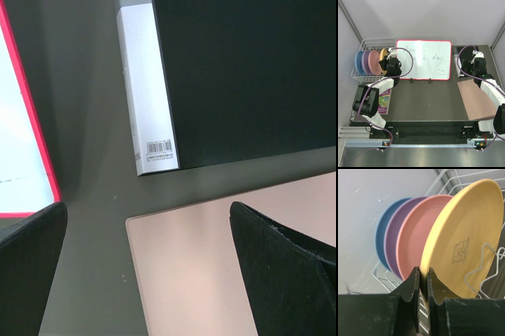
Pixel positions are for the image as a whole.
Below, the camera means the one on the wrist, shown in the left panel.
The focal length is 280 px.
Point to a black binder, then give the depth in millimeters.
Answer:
[259,77], 294 millimeters

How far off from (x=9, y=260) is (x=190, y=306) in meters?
0.227

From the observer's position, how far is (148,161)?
278mm

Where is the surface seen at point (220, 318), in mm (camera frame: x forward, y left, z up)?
(268, -51, -148)

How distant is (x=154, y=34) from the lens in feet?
0.962

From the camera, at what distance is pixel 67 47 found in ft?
1.032

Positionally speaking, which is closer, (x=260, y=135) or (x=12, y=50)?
(x=12, y=50)

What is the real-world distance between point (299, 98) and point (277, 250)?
0.241m

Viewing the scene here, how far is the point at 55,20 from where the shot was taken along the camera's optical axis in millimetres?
318

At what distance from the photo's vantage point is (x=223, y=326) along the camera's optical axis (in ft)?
0.875

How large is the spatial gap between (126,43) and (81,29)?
67 mm

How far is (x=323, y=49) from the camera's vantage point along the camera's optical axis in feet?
0.974

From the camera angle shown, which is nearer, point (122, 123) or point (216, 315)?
point (216, 315)

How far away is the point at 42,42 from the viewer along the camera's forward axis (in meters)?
0.316

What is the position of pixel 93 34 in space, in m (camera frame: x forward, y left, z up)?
(0.314, 0.087, 0.155)

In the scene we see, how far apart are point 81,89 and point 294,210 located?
0.262 meters

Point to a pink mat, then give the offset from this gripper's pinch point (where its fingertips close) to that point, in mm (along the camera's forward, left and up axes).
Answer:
(225, 259), offset (125, -67, -69)

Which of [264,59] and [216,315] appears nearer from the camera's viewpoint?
[216,315]

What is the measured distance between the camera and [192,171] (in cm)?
29.3
